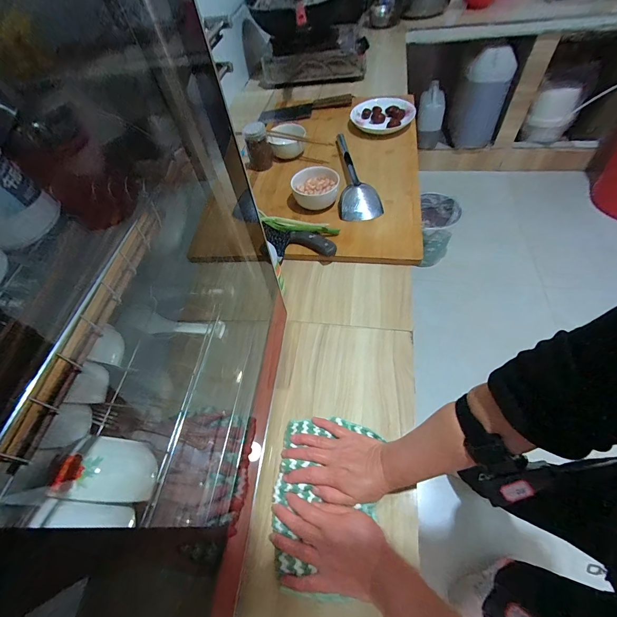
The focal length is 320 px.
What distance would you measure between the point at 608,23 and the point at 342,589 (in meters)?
2.171

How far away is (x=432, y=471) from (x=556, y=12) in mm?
1955

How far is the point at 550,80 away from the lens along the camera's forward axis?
1.457 meters

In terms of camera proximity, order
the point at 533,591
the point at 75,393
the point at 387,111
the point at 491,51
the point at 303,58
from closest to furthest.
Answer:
the point at 75,393 → the point at 533,591 → the point at 387,111 → the point at 303,58 → the point at 491,51

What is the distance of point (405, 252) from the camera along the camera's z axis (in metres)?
0.631

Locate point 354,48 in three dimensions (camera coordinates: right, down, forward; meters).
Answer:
(0.159, -0.893, 1.084)

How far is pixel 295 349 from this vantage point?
0.548 m

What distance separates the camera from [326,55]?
3.506 ft

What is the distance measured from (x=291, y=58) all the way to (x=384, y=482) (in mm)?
1280

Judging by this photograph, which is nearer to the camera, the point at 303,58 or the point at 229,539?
the point at 229,539

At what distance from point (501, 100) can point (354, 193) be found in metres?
1.547

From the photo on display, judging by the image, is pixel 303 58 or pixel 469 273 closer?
pixel 303 58

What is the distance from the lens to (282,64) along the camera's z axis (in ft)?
3.589

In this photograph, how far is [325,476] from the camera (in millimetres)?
413

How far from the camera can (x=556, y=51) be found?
53.43 inches

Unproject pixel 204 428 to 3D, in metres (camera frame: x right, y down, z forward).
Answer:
(-0.153, 0.177, 0.463)

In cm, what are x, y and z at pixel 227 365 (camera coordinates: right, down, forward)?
(-13.6, 9.6, 52.9)

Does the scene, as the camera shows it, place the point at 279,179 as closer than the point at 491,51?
Yes

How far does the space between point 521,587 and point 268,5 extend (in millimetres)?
1785

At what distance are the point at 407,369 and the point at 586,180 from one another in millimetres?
1897

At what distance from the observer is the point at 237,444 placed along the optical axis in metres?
0.460

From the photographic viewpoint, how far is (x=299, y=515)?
1.298 ft

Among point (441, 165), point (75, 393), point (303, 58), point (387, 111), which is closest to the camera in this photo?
point (75, 393)
